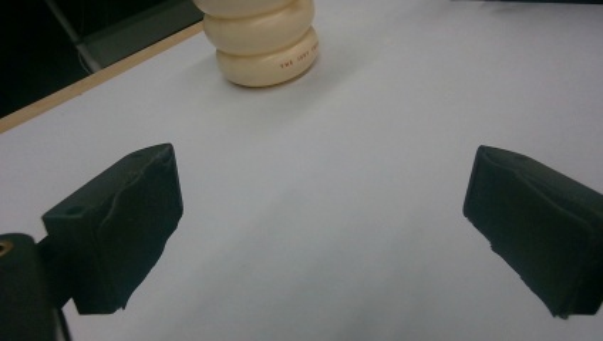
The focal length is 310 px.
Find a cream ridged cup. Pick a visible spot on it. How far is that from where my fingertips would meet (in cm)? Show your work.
Where the fingertips would meet: pixel (329, 176), depth ≈ 11.2 cm
Cream ridged cup: pixel (263, 43), depth ≈ 25.7 cm
Ahead = object depth − fingertip depth = 25.7 − 11.2 = 14.5 cm
Right of the fingertips ≈ -4.1 cm
Down from the fingertips ≈ -10.8 cm
Total distance = √(ahead² + right² + down²) = √(14.5² + (-4.1)² + (-10.8)²) = 18.5 cm
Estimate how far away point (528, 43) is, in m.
0.275
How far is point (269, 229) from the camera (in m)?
0.182
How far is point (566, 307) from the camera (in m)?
0.064
